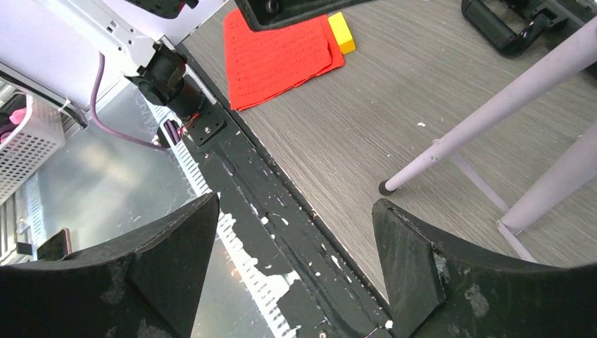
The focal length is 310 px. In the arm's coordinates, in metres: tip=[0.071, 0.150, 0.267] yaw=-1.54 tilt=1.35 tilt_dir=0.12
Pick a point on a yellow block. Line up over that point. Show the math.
Yellow block: at (345, 40)
Where the gripper would land: (383, 271)
Gap right in the picture ≈ -0.014 m
Gap up in the picture ≈ 0.364 m
Picture right, in the arm's axes = (cos(yaw), sin(yaw)) = (cos(-1.54), sin(-1.54)) = (0.031, -1.000)
Picture up, in the arm's axes = (-sin(yaw), cos(yaw)) = (1.000, 0.031)
Move = gap right × picture right + gap up × picture up = -0.014 × (0.031, -1.000) + 0.364 × (1.000, 0.031) = (0.364, 0.025) m
Target = tip + move = (0.071, 0.150) + (0.364, 0.025) = (0.435, 0.175) m
Length of the move = √(0.364² + 0.025²) = 0.365 m
Lined up before the move (within 0.02 m)? 0.365 ≥ 0.02, so no
